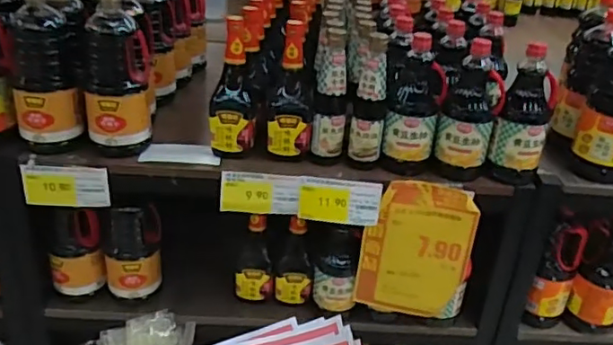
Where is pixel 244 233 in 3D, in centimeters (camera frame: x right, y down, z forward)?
(-13.2, 13.0, 125.0)

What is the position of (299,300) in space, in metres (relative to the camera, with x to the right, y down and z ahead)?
(-0.015, 0.279, 1.274)

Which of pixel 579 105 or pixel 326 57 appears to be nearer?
pixel 326 57

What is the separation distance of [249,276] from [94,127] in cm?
44.5

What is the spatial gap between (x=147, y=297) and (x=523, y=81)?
0.889 meters

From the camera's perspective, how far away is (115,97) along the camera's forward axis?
41.21 inches

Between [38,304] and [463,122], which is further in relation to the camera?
[38,304]

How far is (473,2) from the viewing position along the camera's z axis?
1443 mm

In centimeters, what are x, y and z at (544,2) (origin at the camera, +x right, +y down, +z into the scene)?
(108.5, -77.6, 262.3)

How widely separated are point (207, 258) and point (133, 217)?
18.5 cm

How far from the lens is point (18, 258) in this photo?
1.183m

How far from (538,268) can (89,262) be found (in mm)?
941

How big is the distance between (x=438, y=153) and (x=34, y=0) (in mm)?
782

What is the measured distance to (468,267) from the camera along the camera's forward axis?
45.94 inches

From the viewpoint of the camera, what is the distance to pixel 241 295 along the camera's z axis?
4.170 feet

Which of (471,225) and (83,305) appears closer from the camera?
(471,225)

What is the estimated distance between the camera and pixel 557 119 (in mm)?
1234

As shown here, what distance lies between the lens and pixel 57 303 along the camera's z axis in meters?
1.254

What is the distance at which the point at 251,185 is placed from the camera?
109.3cm

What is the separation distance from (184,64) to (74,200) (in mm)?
457

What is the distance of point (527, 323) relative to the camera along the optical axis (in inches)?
51.37
